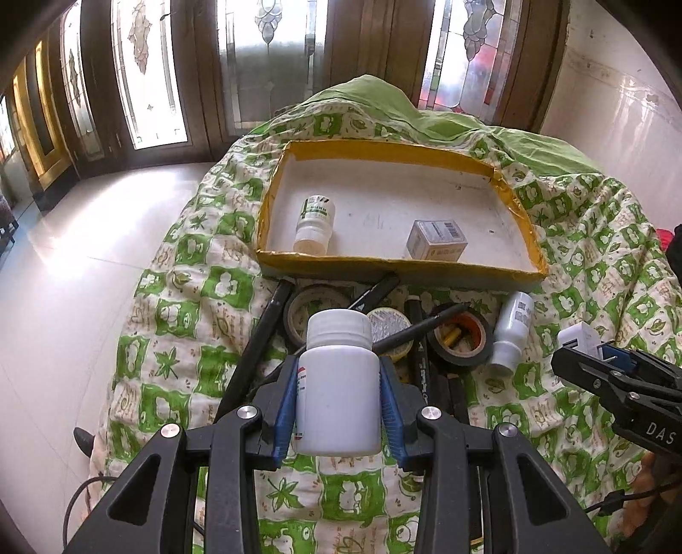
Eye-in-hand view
Input: width of the small bottle at column 337, row 391 (mm)? Tell me briefly.
Output: That'd be about 32 mm.
Input: Which is nearer in depth, the small bottle at column 337, row 391 or the small box at column 432, row 239? Tell me briefly.
Output: It's the small bottle.
Input: Tell me how far into the scene the black tape roll at column 469, row 320 sits, measured from the camera. I need it in mm. Tell me briefly.
Output: Close to 205 mm.
